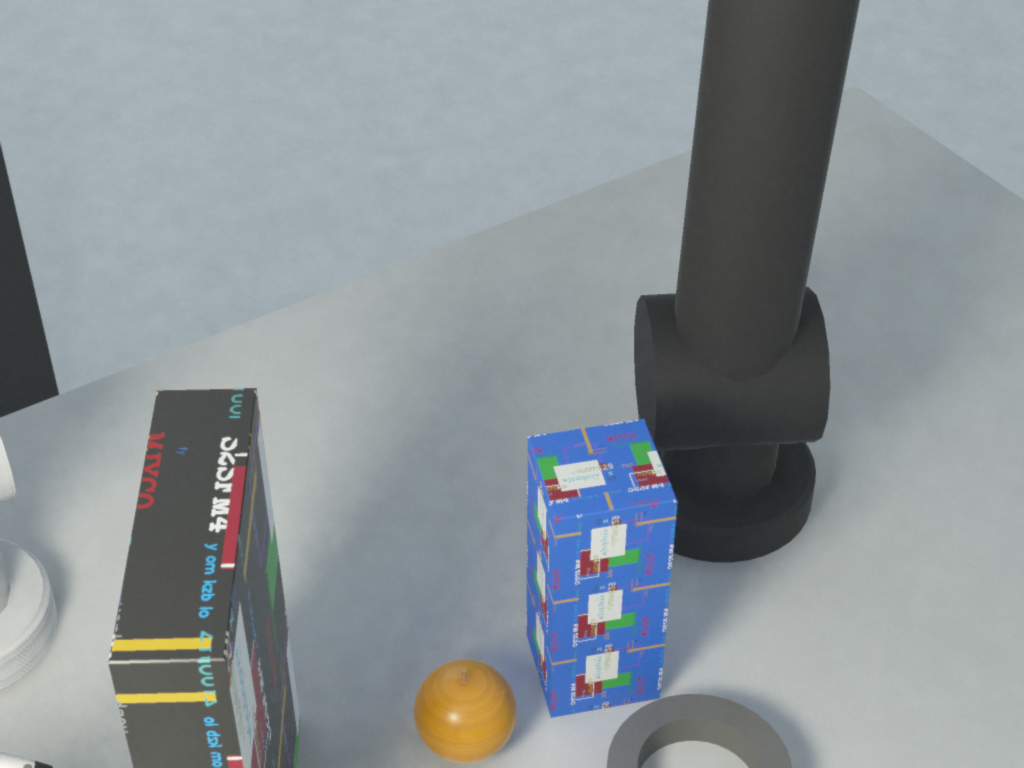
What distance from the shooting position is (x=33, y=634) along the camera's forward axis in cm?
114.5

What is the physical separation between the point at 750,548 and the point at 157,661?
53.1cm

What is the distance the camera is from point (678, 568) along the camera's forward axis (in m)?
1.23

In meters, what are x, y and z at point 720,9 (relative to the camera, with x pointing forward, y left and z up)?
(0.954, -0.113, 0.203)

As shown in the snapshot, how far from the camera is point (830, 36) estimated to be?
0.95m

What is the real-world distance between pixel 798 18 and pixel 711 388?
0.961 ft

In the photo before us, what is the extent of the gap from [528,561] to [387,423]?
0.25 m

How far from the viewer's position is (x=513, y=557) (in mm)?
1234

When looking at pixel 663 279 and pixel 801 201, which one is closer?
pixel 801 201

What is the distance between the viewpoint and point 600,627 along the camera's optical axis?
1.08 metres

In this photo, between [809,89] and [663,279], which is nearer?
[809,89]

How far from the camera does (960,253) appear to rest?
1493 mm

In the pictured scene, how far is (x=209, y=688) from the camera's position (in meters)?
0.81

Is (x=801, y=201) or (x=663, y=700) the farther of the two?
(x=663, y=700)

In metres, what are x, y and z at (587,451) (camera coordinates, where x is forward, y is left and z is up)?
(1.048, -0.045, -0.040)

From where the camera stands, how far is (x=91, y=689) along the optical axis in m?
1.15

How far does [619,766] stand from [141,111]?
2468 mm

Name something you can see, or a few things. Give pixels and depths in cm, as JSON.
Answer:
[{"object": "box", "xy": [598, 565], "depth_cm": 104.1}]
